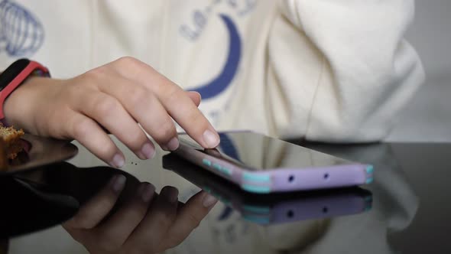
Please identify which of the phone screen located at [264, 151] and the purple phone case is nearest the camera.
=> Out of the phone screen located at [264, 151] and the purple phone case, closest to the camera is the purple phone case.
How far is it from the purple phone case located at [280, 174] over to the phone screen located at [264, 151] (cm)?
=> The straight-line distance between the purple phone case located at [280, 174] and the phone screen located at [264, 151] is 6.6 centimeters.
